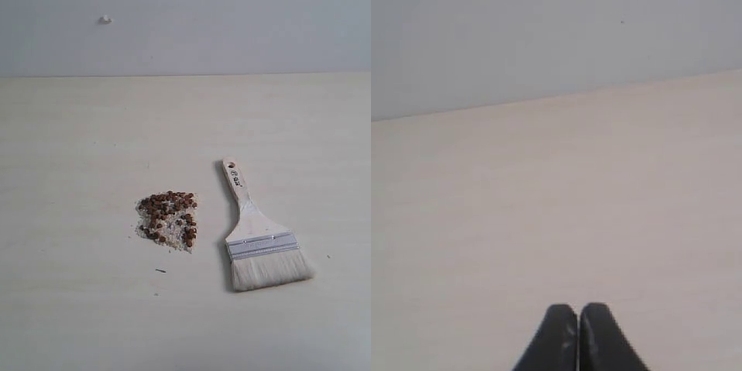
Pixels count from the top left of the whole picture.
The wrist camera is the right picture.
If I'm looking through this camera, how far away is point (500,61)?
Answer:
~25.5 inches.
If I'm looking through this camera, how far away is point (600,316)?
Answer:
~4.4 inches.
If I'm looking through this camera, how far away is point (597,163)?
Answer:
~20.8 inches.
